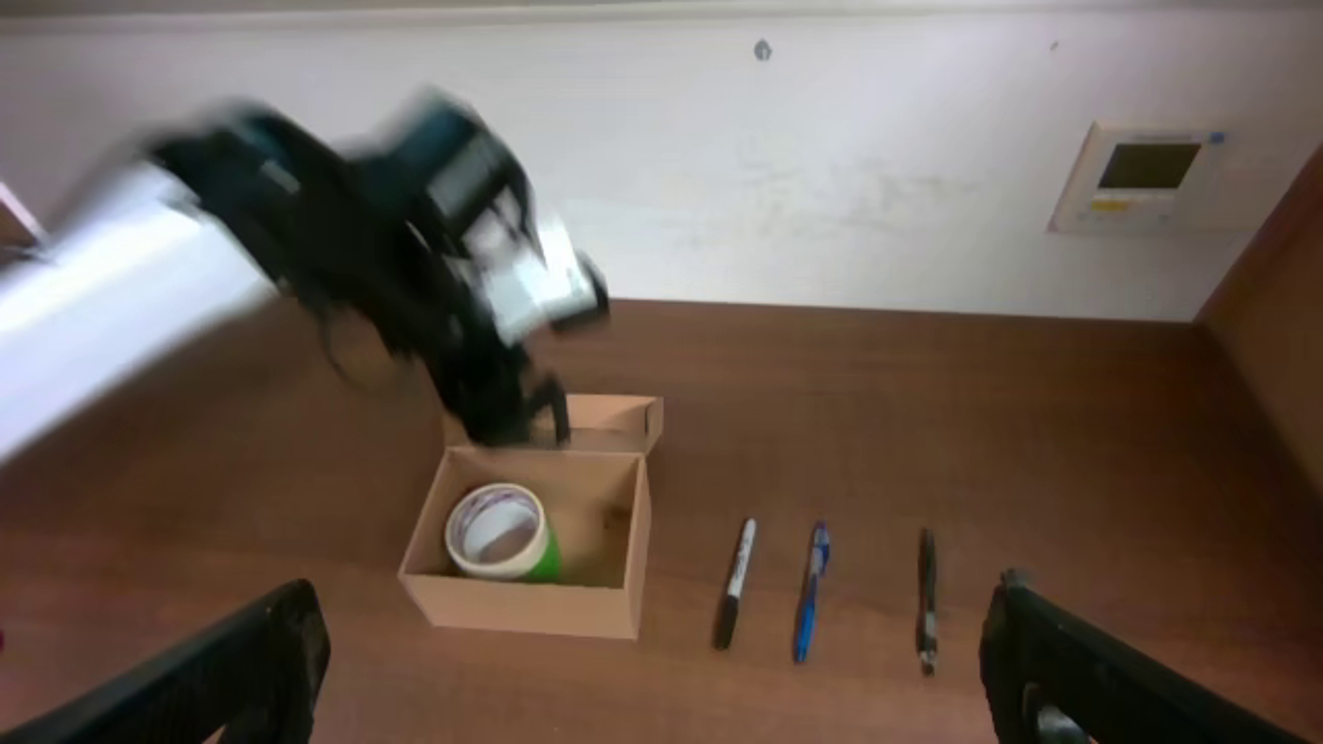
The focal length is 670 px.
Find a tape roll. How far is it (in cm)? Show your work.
Pixel: (503, 548)
Endpoints: (445, 533), (552, 533)
Apparent size = 552 − 445 = 107 px
Actual size ≈ 9.6 cm
Distance = focal length × actual size / apparent size = 670 × 9.6 / 107 = 60.1 cm
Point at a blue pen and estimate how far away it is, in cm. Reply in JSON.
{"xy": [819, 550], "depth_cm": 64.7}
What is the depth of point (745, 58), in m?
0.682
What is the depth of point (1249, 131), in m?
0.670
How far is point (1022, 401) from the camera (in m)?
0.771
